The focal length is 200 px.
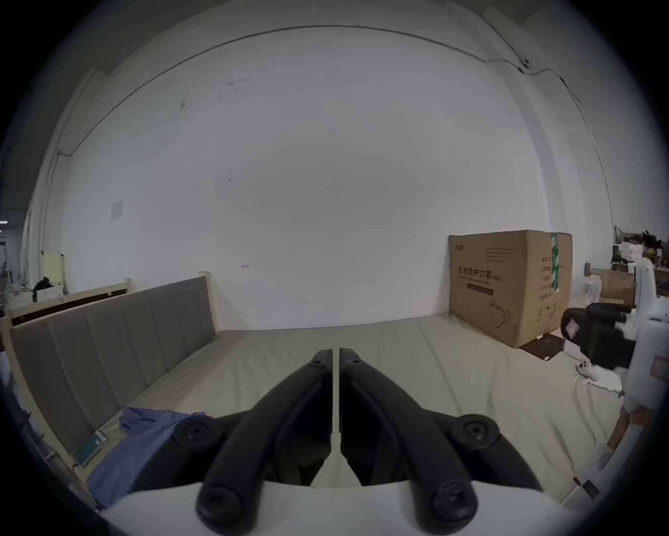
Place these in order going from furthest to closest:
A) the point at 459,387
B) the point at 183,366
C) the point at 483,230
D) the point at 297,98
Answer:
the point at 483,230
the point at 297,98
the point at 183,366
the point at 459,387

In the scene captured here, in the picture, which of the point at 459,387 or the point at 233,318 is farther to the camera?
the point at 233,318

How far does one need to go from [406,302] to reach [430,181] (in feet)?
2.53

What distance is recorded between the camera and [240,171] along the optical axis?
3.394ft

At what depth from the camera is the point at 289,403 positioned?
0.204 ft

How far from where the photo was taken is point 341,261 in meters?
1.11

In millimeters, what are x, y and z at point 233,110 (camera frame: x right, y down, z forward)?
(-713, -1114, 979)

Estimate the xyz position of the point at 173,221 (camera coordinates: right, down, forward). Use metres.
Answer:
(-1.098, -0.326, 1.037)

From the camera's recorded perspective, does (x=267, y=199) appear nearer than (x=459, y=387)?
No

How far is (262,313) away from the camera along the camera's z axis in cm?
111.6

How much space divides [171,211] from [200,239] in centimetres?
34.8

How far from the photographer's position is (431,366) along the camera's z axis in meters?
0.61

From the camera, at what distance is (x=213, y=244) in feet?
3.50

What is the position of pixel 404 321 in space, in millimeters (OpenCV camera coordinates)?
(406, 307, 1087)

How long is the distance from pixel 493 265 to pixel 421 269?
0.45 m

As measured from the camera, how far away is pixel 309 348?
0.86 meters

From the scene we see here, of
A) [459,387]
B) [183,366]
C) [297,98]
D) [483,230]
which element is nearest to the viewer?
[459,387]

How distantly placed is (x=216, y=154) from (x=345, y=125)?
0.86m

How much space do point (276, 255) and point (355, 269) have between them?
1.501 ft

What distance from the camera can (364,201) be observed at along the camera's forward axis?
3.555ft

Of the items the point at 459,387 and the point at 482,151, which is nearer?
the point at 459,387

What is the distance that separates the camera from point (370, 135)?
103.6 cm

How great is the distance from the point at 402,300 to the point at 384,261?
0.859 feet
